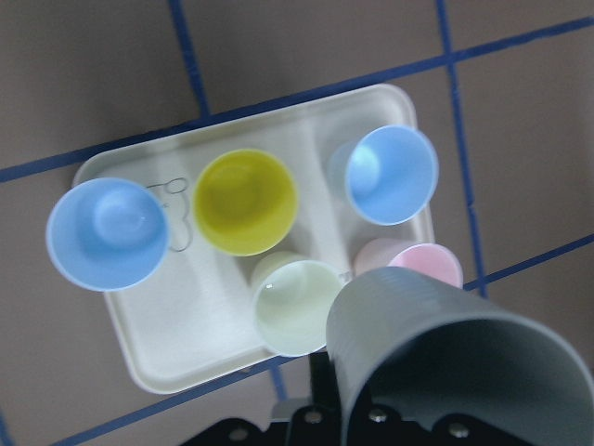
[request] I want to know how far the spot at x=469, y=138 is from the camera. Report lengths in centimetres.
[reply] 46.8 cm
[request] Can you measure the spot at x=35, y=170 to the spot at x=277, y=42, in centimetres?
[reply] 23.1 cm
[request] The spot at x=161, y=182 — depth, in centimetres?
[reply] 37.0 cm
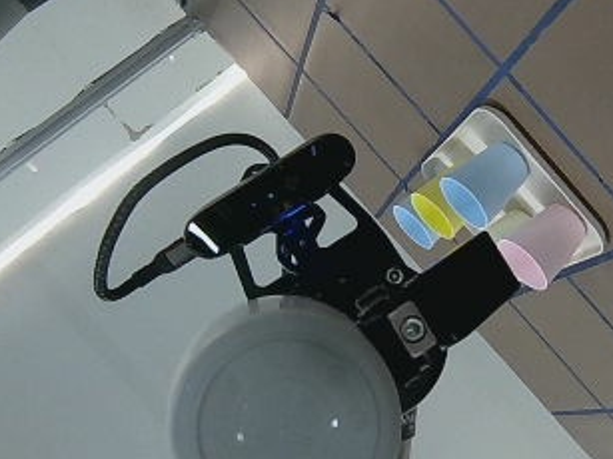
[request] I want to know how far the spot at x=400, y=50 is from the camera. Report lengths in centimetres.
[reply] 112.9 cm
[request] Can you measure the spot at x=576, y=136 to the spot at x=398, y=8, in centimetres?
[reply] 26.4 cm
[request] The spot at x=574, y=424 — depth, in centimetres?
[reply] 158.6 cm
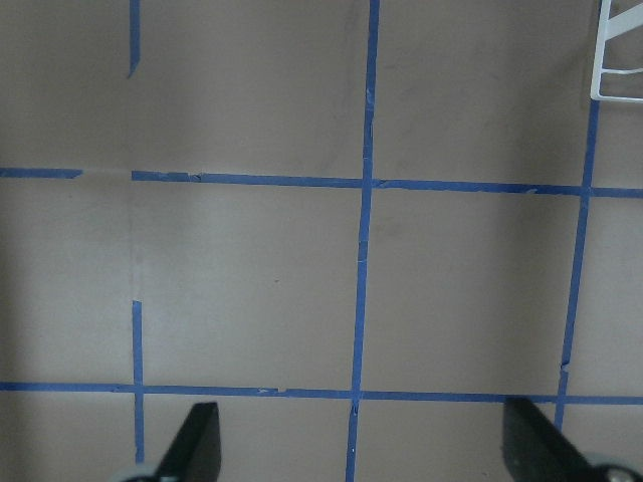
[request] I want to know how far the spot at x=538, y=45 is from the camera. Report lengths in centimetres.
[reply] 48.1 cm
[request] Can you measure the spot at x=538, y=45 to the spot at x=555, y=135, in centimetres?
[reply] 9.4 cm
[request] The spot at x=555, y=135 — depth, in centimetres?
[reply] 49.5 cm
